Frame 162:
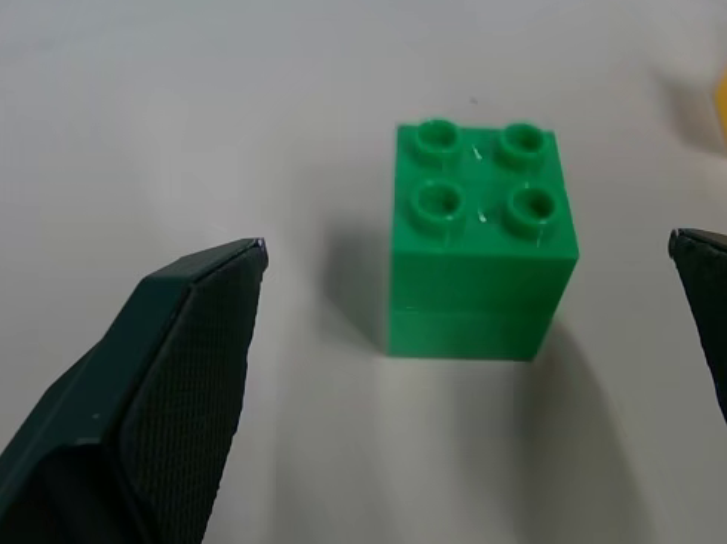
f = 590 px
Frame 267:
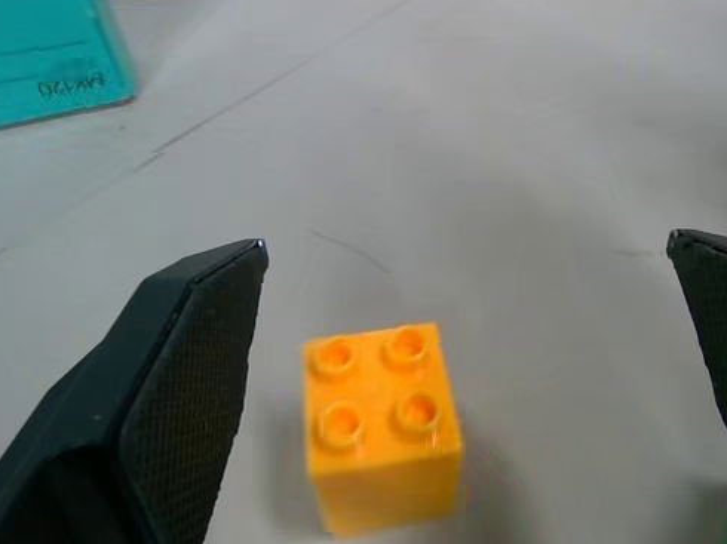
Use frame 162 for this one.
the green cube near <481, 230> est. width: 3 cm.
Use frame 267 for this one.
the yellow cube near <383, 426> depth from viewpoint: 12 cm.
